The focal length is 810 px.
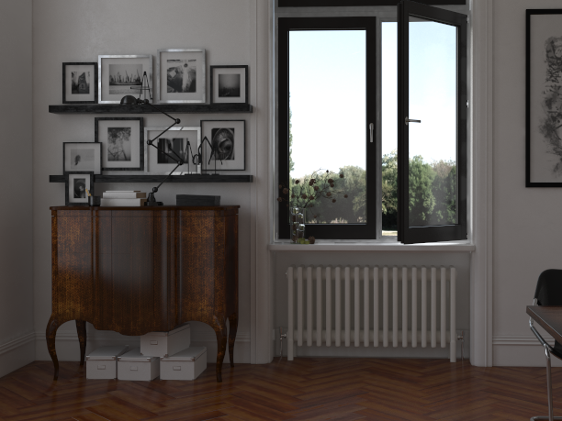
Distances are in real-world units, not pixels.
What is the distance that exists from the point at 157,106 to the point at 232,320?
5.51ft

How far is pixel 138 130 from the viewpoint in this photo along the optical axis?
20.6ft

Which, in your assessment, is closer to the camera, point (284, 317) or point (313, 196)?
point (313, 196)

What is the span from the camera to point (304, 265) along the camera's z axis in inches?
255

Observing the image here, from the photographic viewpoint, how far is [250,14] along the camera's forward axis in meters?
6.17

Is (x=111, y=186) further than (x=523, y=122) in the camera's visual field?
Yes

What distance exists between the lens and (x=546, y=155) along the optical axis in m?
5.90

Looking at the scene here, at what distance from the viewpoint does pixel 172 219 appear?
18.3 feet

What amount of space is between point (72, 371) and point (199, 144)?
6.24ft

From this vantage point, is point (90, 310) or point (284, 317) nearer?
point (90, 310)

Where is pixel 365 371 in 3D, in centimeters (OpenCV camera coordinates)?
(61, 117, 589)

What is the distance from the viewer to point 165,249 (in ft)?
18.4

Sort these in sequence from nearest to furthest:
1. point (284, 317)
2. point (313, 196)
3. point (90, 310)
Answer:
point (90, 310)
point (313, 196)
point (284, 317)

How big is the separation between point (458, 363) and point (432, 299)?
1.71 feet

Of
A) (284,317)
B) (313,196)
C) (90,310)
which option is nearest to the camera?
(90,310)

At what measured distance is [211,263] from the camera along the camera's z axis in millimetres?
5614

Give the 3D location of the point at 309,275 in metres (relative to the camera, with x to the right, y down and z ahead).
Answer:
(0.22, 0.50, 6.29)

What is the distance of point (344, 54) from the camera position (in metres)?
6.37

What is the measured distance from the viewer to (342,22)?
20.8 feet

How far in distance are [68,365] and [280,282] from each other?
1718mm

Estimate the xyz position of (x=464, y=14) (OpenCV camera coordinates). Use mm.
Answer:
(1414, -1519, 6177)

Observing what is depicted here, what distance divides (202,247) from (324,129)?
1475mm

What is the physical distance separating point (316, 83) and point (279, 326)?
1.96 meters
